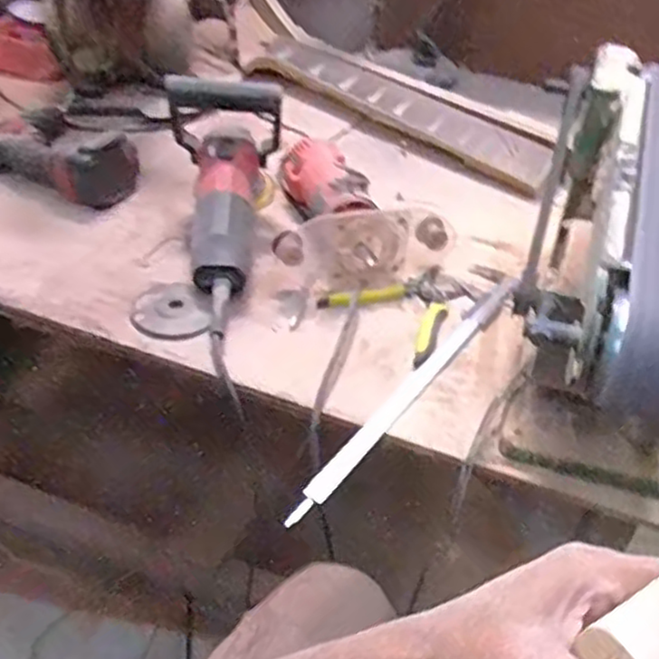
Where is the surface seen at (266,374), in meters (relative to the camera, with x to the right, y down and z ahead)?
(-0.059, 0.045, 0.696)

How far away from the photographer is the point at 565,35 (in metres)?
1.191

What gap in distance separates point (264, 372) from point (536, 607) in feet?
1.521

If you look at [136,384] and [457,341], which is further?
[136,384]

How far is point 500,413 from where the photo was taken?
0.633m

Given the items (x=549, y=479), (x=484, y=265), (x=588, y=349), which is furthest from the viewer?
(x=484, y=265)

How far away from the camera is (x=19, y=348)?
140.4 cm

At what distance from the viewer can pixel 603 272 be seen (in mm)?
384

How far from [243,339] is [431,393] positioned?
7.70 inches

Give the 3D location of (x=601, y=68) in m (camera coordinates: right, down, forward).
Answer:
(0.233, -0.221, 0.612)

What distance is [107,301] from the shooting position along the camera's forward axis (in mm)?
778

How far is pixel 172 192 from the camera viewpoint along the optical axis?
3.084 feet

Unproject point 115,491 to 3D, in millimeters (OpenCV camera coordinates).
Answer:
(-414, 321, 1408)

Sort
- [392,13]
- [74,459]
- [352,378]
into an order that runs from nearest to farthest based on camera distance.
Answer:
[352,378] → [392,13] → [74,459]

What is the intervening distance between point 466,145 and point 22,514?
1055 millimetres

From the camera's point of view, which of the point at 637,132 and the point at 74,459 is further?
the point at 74,459

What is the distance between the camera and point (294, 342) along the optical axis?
28.68 inches

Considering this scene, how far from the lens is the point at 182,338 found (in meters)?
0.733

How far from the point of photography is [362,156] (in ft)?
3.432

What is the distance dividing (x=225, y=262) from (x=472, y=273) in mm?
280

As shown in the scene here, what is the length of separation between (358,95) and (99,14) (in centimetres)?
36.0

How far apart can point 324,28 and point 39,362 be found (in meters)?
0.820

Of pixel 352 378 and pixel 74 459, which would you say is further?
pixel 74 459
